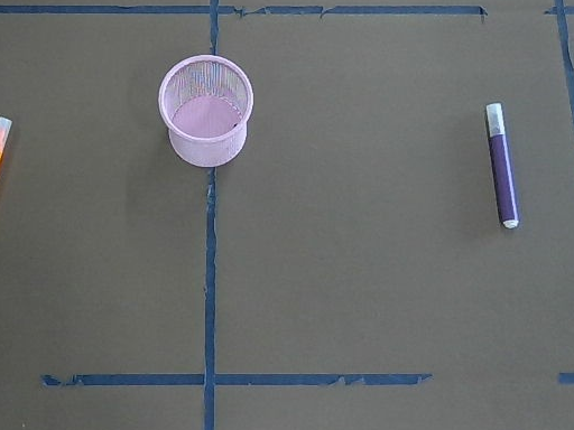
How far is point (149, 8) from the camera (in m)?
0.90
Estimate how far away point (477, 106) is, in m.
0.86
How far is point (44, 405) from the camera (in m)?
0.75
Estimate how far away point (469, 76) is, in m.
0.87
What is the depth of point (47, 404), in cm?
74.7
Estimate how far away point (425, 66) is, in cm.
87.7
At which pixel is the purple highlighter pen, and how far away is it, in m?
(503, 177), 0.824 m
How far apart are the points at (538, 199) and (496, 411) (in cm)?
21.8
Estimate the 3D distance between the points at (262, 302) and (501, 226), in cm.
26.2
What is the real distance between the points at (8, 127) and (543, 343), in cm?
59.1
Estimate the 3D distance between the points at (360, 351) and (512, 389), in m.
0.15
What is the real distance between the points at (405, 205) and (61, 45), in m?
0.42
